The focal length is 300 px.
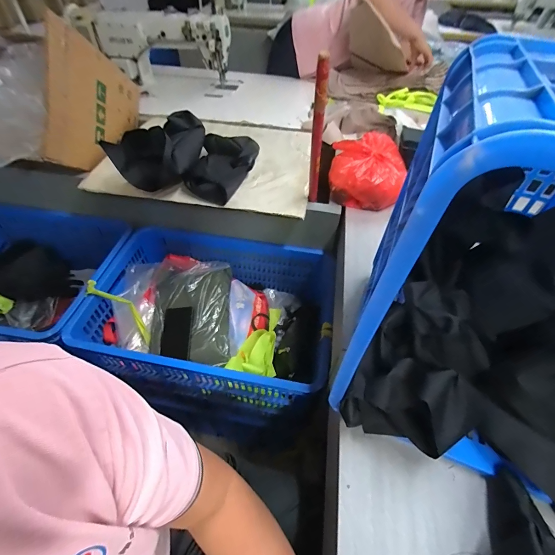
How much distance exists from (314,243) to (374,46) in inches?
34.74

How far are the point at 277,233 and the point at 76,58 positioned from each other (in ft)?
2.138

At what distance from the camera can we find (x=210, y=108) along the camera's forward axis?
1265 mm

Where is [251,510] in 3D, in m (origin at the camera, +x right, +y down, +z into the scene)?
(-0.029, 0.258, 0.336)

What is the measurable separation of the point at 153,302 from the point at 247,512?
67.0 centimetres

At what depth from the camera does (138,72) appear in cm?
121.8

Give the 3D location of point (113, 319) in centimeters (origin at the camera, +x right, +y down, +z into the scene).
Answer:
(-44.0, 11.3, 80.8)

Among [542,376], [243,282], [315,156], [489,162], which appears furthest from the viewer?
[243,282]

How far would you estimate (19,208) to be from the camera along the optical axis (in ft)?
3.165

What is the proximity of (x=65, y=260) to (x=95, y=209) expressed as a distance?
0.255 metres

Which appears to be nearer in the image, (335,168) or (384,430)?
(384,430)

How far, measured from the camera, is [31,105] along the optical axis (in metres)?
0.700

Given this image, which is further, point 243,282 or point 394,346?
point 243,282

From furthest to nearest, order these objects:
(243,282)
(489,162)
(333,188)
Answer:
(243,282), (333,188), (489,162)

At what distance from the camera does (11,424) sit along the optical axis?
5.42 inches

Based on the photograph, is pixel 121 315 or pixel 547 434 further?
pixel 121 315

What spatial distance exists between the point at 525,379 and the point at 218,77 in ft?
4.763

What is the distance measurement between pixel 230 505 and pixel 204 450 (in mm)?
64

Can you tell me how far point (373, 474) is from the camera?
407 millimetres

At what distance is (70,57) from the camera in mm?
730

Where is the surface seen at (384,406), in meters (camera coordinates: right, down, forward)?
(0.138, 0.166, 0.393)

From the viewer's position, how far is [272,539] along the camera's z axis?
1.060 feet

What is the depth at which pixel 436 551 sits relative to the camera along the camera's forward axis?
0.360 metres
